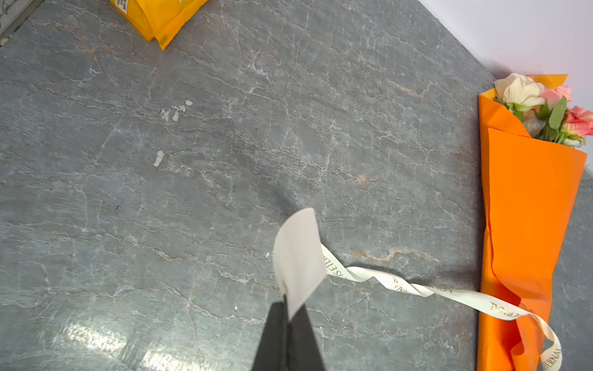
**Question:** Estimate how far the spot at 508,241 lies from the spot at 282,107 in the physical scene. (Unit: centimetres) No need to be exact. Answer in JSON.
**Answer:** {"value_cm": 45}

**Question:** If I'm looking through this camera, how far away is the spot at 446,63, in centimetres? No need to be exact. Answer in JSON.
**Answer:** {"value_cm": 51}

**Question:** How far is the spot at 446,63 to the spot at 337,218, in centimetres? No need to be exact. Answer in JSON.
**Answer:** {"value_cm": 38}

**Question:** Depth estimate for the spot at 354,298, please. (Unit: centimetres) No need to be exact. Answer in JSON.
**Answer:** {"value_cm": 37}

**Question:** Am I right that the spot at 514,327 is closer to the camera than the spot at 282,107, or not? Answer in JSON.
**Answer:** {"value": false}

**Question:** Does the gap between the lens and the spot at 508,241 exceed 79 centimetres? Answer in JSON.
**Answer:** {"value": false}

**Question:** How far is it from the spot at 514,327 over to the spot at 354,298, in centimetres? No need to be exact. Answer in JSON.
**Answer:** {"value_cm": 29}

